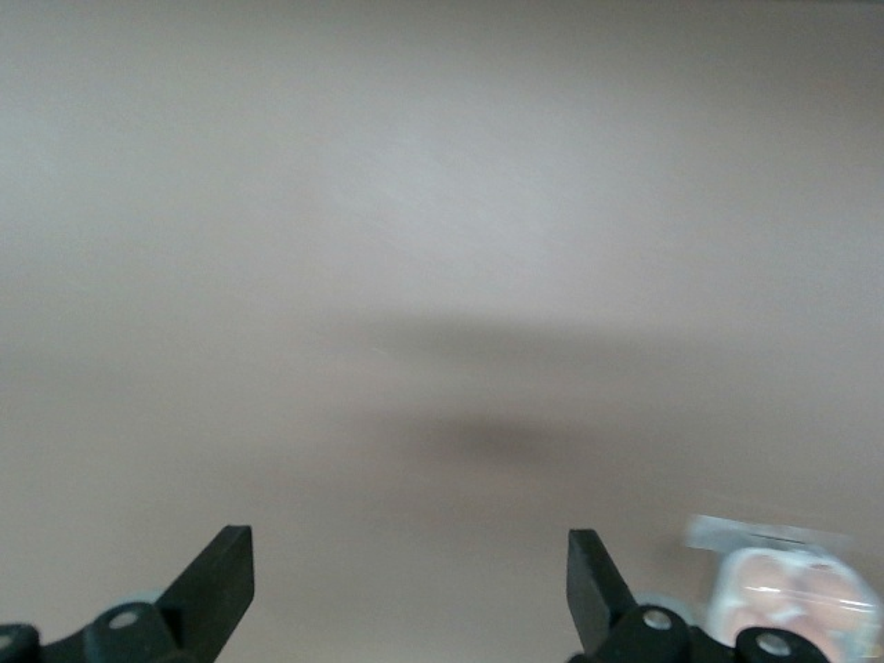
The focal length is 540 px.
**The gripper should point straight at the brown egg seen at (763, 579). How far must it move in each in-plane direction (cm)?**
right: 27.1cm and down: 16.0cm

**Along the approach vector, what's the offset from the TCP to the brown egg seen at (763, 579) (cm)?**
26.0cm

